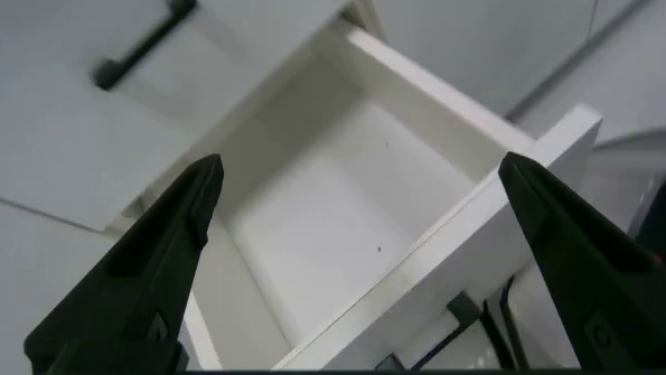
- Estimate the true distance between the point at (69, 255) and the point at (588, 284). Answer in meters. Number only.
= 0.456
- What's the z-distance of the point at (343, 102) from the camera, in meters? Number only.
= 0.601
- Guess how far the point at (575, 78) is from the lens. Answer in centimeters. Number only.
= 75.3
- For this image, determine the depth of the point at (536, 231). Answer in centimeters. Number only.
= 10.9
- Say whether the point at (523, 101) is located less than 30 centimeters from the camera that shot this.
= No
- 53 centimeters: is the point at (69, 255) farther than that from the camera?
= No
